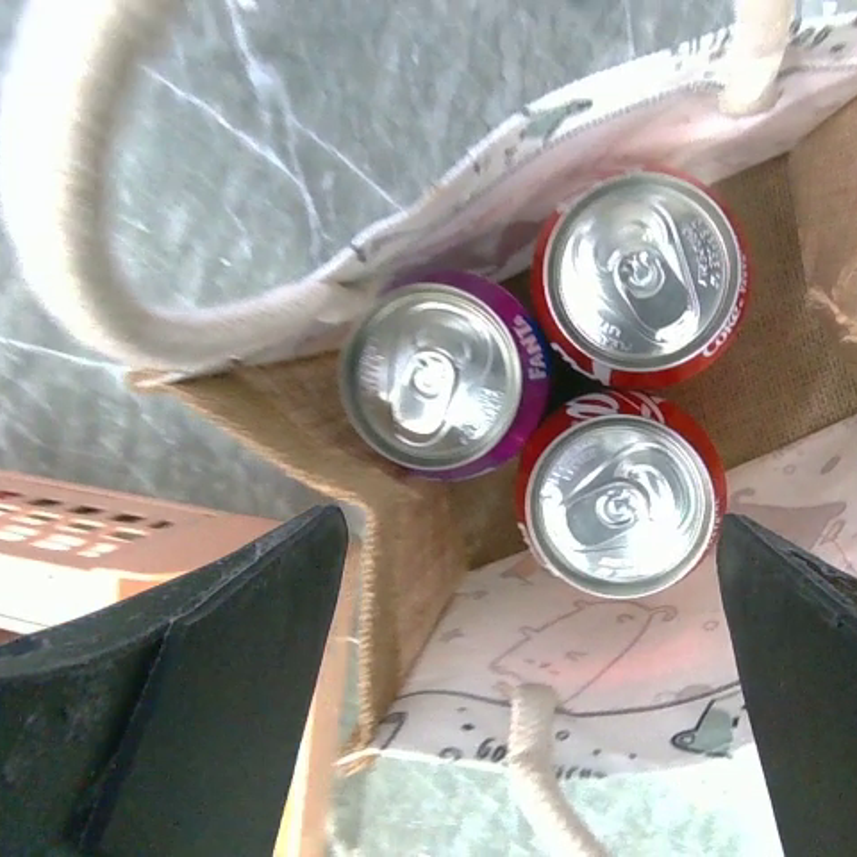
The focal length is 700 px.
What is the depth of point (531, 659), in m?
0.226
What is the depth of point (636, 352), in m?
0.195
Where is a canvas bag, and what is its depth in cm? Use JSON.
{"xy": [813, 93], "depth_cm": 18.4}
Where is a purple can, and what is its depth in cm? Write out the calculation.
Position in the image: (443, 366)
Edges: (388, 457), (506, 293)
Apparent size = sqrt((506 - 388)**2 + (457 - 293)**2) = 202 px
Real size ~ 5.9 cm
Depth = focal length * real size / apparent size = 700 * 5.9 / 202 = 20.4 cm
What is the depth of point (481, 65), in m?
0.301
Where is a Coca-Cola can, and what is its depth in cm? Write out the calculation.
Position in the image: (622, 486)
Edges: (516, 494), (725, 494)
Apparent size = 725 - 516 = 209 px
Real size ~ 6.1 cm
Depth = focal length * real size / apparent size = 700 * 6.1 / 209 = 20.4 cm
